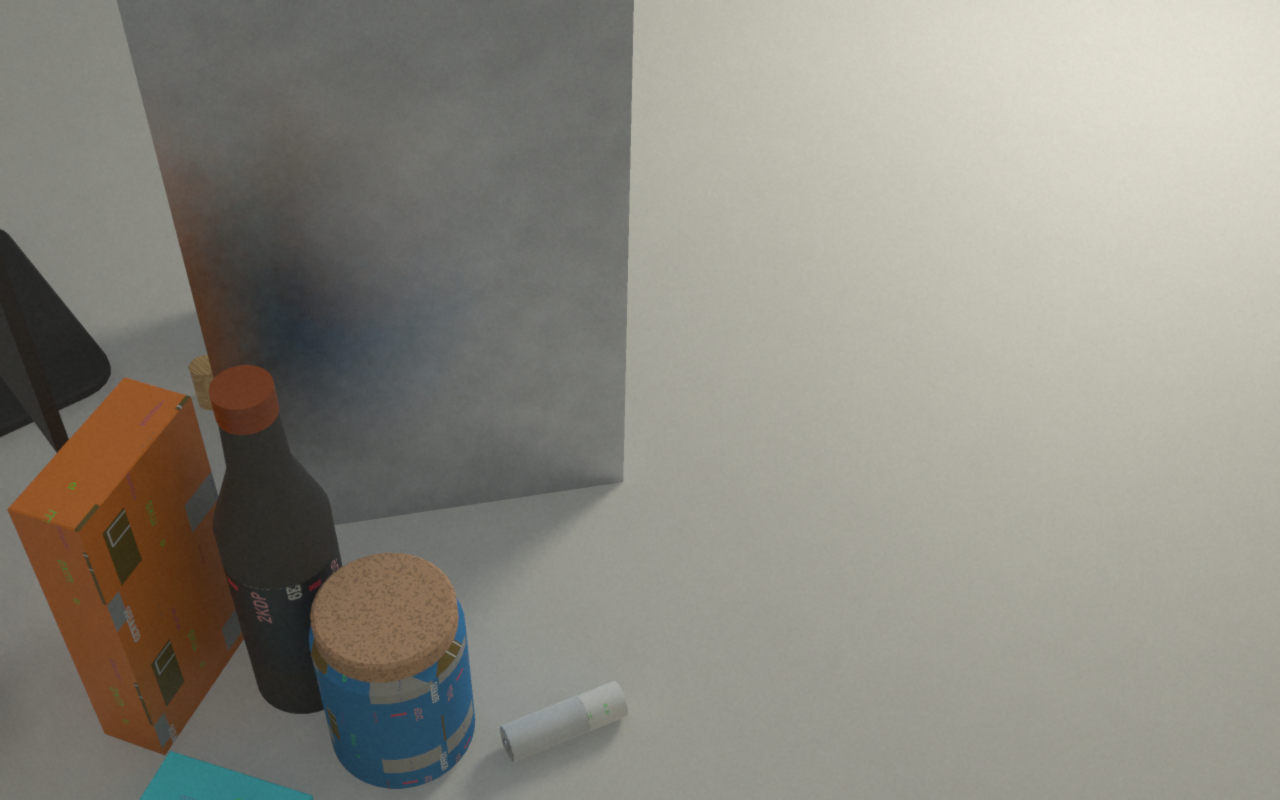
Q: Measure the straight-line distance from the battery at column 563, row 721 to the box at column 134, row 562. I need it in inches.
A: About 9.6 inches.
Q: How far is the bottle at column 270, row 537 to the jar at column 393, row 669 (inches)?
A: Around 3.5 inches, point to point.
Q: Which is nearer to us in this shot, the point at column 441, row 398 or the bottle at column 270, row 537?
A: Looks like the bottle at column 270, row 537.
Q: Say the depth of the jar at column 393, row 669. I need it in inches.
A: Roughly 28.2 inches from the viewpoint.
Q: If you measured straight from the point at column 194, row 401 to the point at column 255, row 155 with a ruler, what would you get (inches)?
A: Straight line: 12.8 inches.
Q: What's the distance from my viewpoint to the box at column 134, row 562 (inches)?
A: 28.5 inches or so.
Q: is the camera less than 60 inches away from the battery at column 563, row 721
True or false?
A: true
